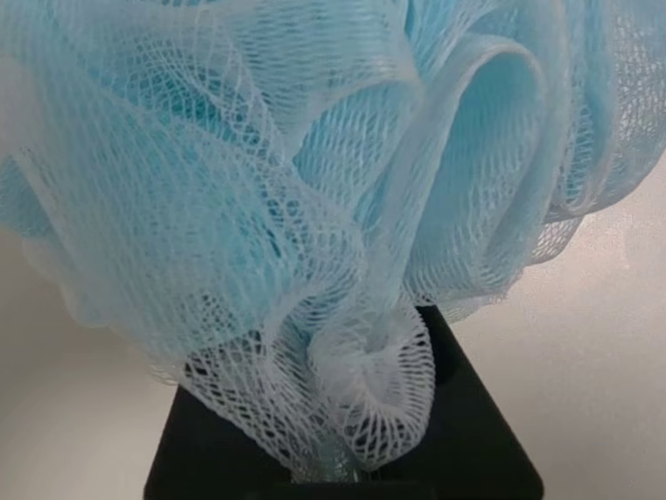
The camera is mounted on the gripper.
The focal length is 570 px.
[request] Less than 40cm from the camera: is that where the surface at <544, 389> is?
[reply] Yes
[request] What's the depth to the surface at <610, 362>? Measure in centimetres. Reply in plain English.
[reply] Relative to the camera, the surface at <610, 362> sits at a depth of 27.6cm.
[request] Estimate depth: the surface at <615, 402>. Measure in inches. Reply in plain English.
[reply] Along the camera's viewing axis, the surface at <615, 402> is 11.0in out.
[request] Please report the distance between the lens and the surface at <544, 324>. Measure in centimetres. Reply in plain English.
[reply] The surface at <544, 324> appears at a camera distance of 26.9cm.
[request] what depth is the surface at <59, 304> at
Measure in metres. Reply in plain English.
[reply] Measured from the camera, the surface at <59, 304> is 0.234m away.
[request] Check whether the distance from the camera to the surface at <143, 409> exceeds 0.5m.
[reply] No
